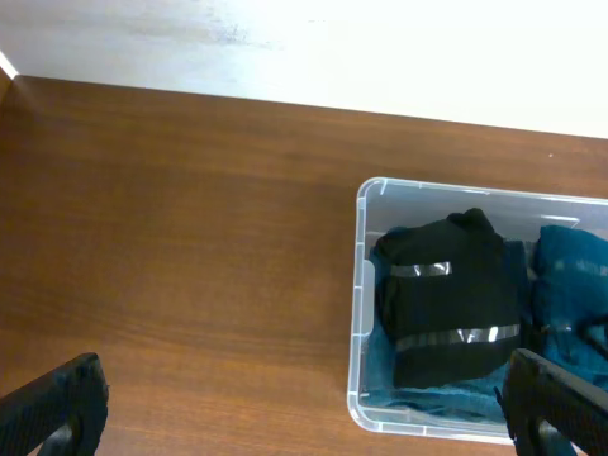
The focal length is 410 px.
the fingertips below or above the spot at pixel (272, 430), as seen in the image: above
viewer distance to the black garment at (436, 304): 45.2 cm
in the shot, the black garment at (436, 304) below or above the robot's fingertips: above
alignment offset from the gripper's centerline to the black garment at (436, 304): right: 13.8 cm / down: 20.1 cm
